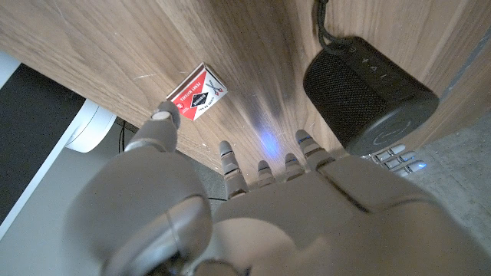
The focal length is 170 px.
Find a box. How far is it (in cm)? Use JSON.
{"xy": [196, 93], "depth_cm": 17.0}
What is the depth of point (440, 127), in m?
0.513
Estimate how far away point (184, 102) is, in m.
0.175
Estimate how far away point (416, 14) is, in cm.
19.0
